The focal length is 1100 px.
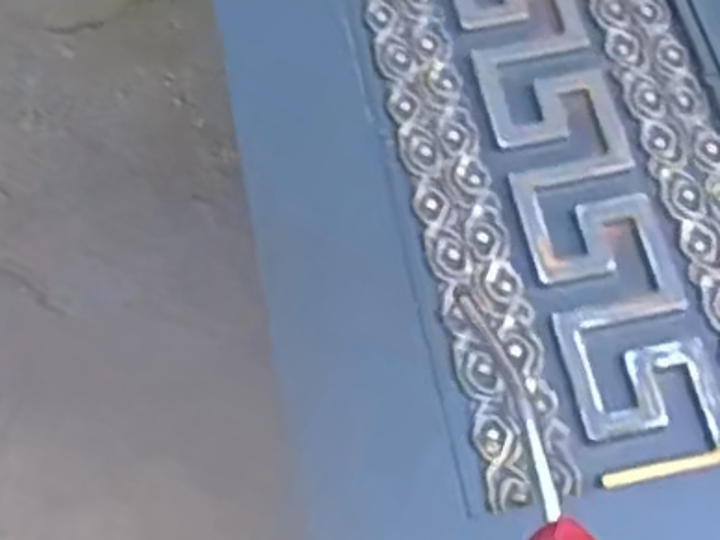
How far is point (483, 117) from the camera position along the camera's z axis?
0.841 meters

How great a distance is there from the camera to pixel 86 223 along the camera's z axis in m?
1.771

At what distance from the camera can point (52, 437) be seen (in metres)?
1.592

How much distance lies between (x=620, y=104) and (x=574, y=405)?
25.2 cm

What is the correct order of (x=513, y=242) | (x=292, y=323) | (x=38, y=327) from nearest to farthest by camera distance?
(x=513, y=242)
(x=292, y=323)
(x=38, y=327)

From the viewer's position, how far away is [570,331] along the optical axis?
75.2 centimetres

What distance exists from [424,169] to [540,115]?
103mm

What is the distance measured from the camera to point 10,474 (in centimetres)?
157.7

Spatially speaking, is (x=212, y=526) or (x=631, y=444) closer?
(x=631, y=444)

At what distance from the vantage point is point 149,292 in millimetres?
1682

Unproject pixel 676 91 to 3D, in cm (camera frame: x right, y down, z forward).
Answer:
(24.7, -13.9, 84.3)

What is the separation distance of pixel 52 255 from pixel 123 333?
199 millimetres

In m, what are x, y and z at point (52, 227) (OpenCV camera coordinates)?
(-0.490, -0.069, 1.773)

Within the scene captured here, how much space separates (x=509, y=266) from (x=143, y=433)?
922 mm

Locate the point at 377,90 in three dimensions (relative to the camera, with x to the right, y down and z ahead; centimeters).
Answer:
(1.4, -14.0, 84.8)

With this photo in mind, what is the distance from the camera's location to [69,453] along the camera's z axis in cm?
157.4

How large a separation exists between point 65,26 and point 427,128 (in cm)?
133.6

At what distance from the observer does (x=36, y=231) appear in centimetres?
177.2

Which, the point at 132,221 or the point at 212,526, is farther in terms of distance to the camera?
the point at 132,221

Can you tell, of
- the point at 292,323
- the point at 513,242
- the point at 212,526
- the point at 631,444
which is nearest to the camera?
the point at 631,444

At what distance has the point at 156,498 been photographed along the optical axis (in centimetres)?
153.1

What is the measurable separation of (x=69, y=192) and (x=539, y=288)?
1.200m

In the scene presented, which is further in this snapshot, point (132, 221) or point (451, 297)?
point (132, 221)
